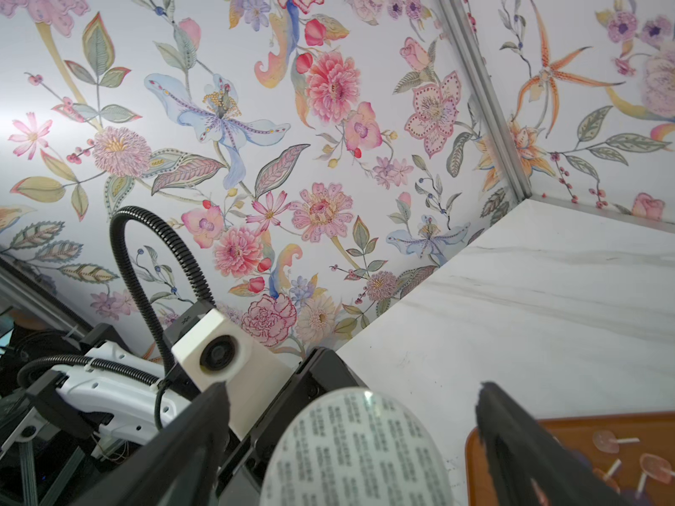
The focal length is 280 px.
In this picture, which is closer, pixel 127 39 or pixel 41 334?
pixel 127 39

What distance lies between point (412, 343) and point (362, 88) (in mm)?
538

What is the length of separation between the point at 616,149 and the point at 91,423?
84.3cm

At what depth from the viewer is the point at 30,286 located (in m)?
0.610

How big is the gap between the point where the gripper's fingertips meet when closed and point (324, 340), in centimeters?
74.1

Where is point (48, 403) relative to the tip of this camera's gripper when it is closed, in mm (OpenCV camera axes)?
(-306, 98, 221)

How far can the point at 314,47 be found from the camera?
22.89 inches

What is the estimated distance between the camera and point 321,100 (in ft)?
2.023

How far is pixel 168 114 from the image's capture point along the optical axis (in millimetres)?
576

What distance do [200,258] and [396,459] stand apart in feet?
2.266

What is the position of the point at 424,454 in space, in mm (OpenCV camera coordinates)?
(23, 50, 76)

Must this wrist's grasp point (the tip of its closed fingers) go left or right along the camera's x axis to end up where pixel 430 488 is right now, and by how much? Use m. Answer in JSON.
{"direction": "right", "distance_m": 0.017}

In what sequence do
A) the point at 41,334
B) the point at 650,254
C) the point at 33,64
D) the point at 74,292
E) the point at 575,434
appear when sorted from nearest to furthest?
the point at 575,434 → the point at 650,254 → the point at 33,64 → the point at 41,334 → the point at 74,292

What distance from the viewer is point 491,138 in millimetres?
709

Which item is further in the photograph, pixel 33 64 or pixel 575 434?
pixel 33 64

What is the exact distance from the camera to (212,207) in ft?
2.123

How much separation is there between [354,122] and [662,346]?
622 mm

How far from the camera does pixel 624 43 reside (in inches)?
14.49

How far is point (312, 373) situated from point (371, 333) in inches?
21.82

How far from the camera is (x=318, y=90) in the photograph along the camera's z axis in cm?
60.9

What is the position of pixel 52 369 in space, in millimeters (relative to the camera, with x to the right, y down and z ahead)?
(-324, 124, 347)

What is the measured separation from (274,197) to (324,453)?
0.630 metres

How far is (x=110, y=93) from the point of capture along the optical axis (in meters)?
0.550

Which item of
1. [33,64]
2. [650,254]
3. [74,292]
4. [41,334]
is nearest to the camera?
[650,254]

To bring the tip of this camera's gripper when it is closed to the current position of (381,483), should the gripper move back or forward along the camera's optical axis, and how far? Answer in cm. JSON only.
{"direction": "back", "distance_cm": 2.6}

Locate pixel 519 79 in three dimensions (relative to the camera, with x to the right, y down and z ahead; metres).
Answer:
(0.383, -0.338, 0.558)

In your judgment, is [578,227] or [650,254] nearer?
[650,254]
